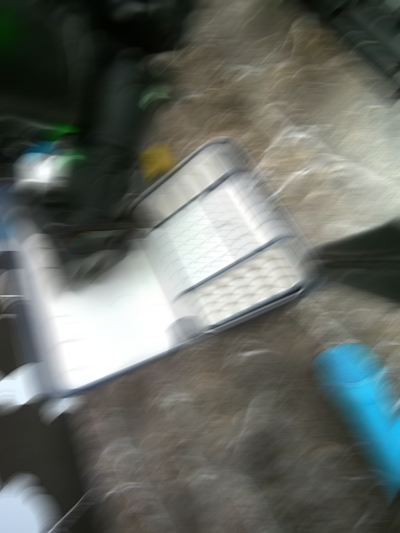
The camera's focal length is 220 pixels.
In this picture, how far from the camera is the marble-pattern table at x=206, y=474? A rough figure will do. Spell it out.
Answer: thirty-five centimetres
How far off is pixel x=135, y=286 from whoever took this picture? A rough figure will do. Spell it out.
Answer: thirty-one centimetres
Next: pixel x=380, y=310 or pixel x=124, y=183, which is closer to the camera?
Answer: pixel x=124, y=183
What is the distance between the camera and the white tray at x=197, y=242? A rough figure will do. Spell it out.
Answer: thirty-one centimetres
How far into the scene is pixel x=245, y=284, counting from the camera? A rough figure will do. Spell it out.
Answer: twenty-seven centimetres
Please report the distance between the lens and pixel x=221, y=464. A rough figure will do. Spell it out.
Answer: thirty-four centimetres
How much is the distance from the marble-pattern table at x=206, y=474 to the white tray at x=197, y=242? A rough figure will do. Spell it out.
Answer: thirty-five centimetres
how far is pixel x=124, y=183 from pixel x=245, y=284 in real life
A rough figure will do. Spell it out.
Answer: seventeen centimetres
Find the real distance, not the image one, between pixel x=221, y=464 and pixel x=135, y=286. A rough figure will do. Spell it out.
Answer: twenty-nine centimetres
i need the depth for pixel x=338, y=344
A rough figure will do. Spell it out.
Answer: twenty-nine centimetres
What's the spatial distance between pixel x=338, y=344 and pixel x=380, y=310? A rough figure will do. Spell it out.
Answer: six centimetres
